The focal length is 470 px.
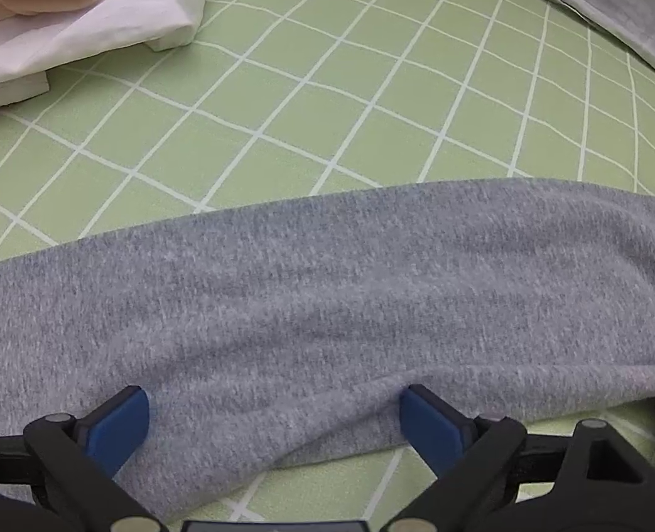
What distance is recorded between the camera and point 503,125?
0.762 ft

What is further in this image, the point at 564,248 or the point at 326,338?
the point at 564,248

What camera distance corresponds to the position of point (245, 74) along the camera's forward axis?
0.23m

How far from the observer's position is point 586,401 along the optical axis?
0.15 m

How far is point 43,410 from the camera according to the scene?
0.468 ft

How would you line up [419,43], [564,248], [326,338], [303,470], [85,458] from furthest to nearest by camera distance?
[419,43], [564,248], [326,338], [303,470], [85,458]

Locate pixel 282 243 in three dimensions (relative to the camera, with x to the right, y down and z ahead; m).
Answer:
(-0.018, -0.009, 0.186)

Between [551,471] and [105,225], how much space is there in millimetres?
185

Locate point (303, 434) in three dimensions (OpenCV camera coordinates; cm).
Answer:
(-0.7, 5.5, 14.6)

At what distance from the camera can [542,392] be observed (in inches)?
5.82

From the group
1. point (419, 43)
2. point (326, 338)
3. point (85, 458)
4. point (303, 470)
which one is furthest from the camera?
point (419, 43)

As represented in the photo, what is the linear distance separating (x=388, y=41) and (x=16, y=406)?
268 mm

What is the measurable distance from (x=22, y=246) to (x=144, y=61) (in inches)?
4.96

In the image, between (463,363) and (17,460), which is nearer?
(17,460)

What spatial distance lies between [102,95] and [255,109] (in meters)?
0.09

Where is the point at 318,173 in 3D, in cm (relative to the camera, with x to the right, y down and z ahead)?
(-0.3, -4.1, 20.5)

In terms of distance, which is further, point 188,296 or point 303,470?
point 188,296

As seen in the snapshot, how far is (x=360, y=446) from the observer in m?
0.15

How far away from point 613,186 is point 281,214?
0.599 feet

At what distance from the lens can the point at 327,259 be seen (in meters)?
0.18

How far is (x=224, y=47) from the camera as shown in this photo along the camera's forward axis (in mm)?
243

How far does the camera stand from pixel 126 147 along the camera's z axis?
20.5 cm

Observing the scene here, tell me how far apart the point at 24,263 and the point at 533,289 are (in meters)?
0.22
